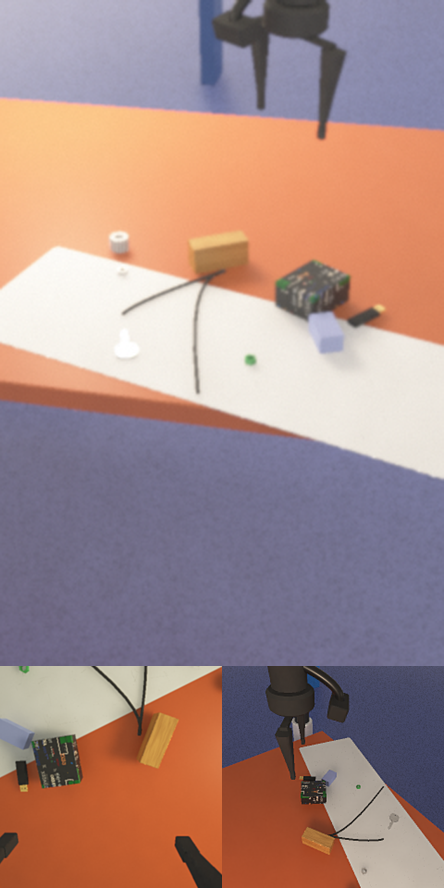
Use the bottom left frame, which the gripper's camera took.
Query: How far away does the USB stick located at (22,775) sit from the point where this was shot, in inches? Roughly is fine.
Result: About 13 inches.
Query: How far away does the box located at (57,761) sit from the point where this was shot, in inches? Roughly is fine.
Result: About 11 inches.
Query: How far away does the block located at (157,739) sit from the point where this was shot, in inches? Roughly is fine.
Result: About 11 inches.
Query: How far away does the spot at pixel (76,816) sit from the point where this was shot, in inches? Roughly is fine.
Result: About 14 inches.
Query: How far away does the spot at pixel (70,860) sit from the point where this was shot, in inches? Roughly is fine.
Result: About 15 inches.
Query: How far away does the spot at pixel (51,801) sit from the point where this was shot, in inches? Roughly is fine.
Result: About 14 inches.
